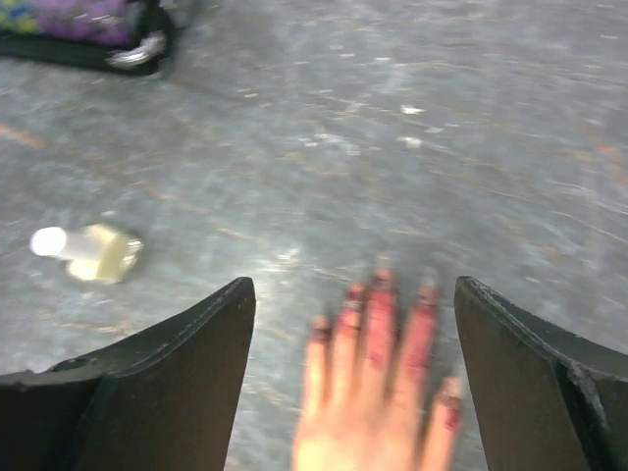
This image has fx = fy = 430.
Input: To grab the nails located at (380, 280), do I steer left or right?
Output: right
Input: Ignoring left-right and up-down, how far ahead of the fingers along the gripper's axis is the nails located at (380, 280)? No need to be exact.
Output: about 7 centimeters
